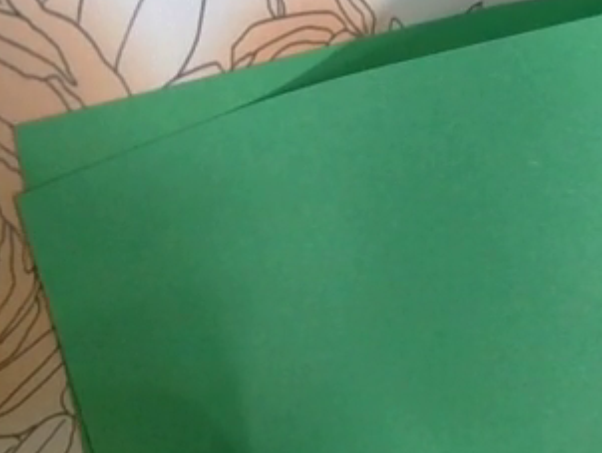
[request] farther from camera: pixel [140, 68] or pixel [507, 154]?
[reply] Pixel [507, 154]
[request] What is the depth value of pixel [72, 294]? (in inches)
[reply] 2.9 inches
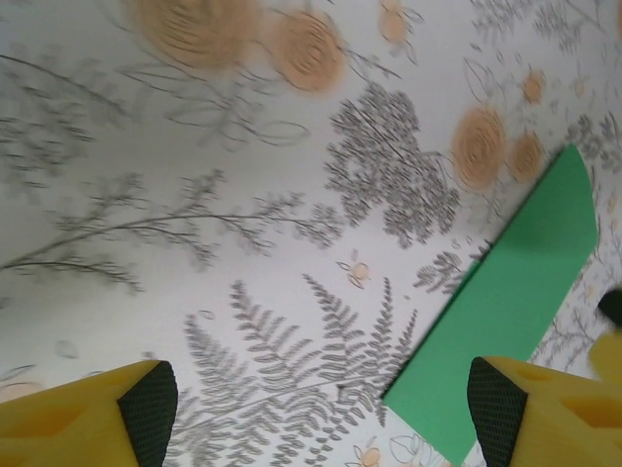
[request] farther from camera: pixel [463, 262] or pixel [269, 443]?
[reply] Pixel [463, 262]
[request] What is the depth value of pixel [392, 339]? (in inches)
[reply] 7.3 inches
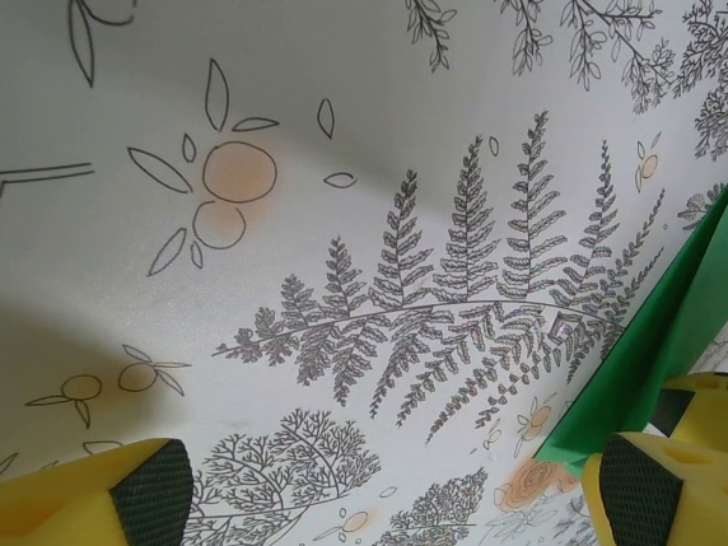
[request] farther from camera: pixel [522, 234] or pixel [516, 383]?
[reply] Pixel [516, 383]
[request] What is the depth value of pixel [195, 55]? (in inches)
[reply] 2.9 inches
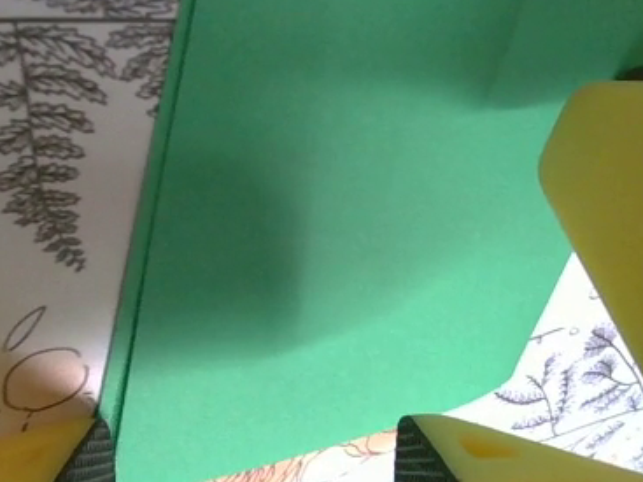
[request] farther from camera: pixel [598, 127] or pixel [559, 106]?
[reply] Pixel [559, 106]
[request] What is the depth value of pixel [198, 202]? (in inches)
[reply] 3.2 inches
